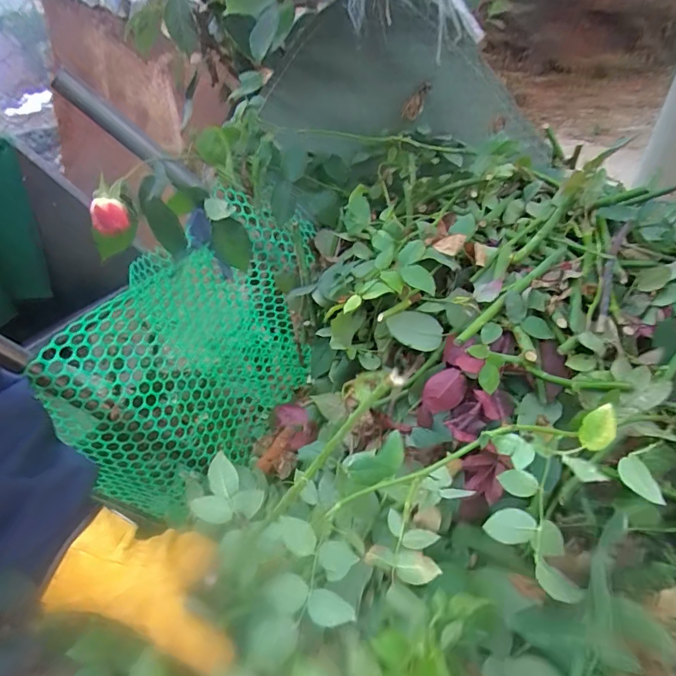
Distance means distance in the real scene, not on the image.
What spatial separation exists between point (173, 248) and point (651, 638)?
49.9 cm

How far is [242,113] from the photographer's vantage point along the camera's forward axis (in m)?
0.57

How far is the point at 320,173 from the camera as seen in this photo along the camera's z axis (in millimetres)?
633

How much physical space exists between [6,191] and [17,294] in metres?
0.21

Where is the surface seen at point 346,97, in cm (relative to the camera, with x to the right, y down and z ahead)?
(1.2, -34.3, 65.5)

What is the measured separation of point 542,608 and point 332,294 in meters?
0.34

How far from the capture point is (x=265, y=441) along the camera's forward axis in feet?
2.16

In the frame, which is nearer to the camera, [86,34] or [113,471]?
[113,471]

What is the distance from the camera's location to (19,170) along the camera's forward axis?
0.86 m

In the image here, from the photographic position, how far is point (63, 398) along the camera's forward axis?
0.47m

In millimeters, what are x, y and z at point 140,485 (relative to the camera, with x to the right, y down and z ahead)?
(-248, 185, 577)

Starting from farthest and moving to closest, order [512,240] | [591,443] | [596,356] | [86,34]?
[86,34], [512,240], [596,356], [591,443]

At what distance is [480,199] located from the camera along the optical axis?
0.53m

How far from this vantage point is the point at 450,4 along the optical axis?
1.906 feet

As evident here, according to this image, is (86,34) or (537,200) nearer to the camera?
(537,200)

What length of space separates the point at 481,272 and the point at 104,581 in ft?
1.40

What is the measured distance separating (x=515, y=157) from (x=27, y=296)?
98.9cm

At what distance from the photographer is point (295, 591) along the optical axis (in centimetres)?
32.2

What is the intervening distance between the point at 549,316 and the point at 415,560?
9.31 inches

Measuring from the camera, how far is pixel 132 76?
1798 mm

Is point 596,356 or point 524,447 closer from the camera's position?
point 524,447

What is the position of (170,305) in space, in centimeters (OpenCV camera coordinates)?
(-20.2, -3.9, 55.5)

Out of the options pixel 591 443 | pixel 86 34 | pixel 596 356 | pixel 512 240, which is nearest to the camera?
pixel 591 443
